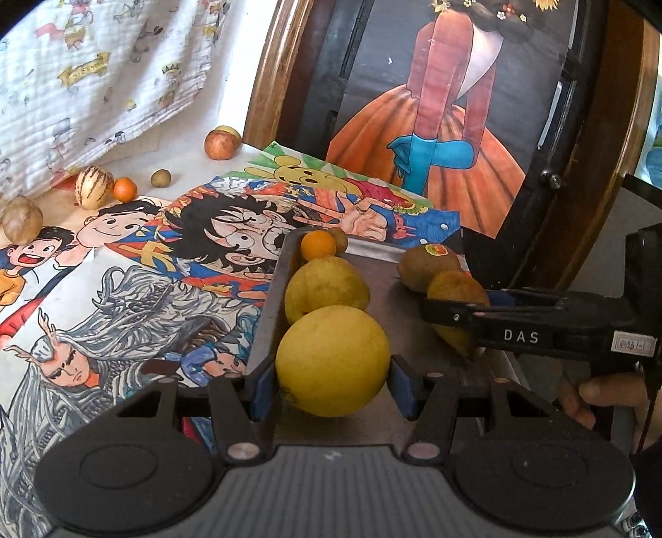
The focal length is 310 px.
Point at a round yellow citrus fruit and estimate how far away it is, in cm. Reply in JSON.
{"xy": [334, 355], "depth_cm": 11.9}
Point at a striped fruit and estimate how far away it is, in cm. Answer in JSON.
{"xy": [95, 182], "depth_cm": 24.2}
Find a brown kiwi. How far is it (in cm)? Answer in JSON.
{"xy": [421, 262], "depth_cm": 26.9}
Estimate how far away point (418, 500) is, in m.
0.041
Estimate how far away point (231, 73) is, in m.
0.517
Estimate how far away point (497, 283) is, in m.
0.975
